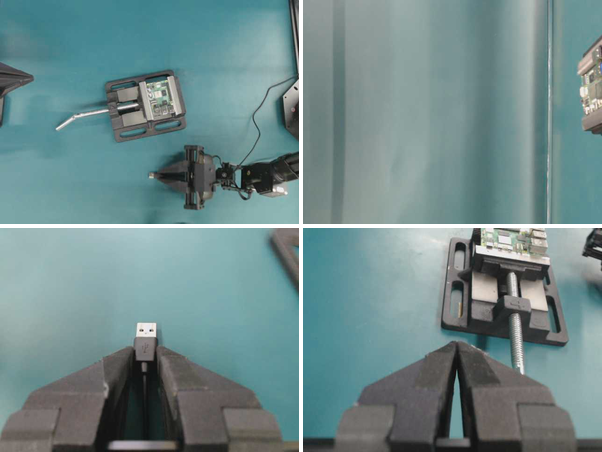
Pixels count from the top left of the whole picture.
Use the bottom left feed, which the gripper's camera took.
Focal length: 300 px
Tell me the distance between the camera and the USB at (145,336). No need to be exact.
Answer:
17 cm
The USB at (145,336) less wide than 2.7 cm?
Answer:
yep
